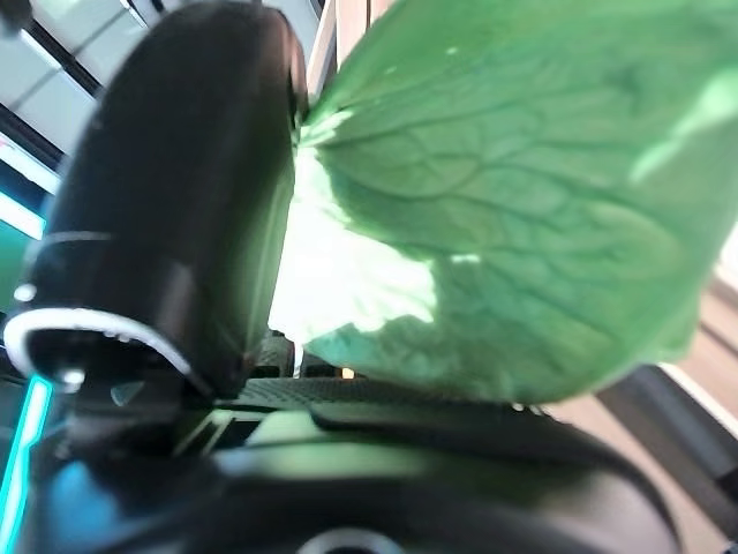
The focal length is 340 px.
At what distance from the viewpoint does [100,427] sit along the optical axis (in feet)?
0.152

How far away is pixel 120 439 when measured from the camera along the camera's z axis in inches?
1.83

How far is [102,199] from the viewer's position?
0.048 meters
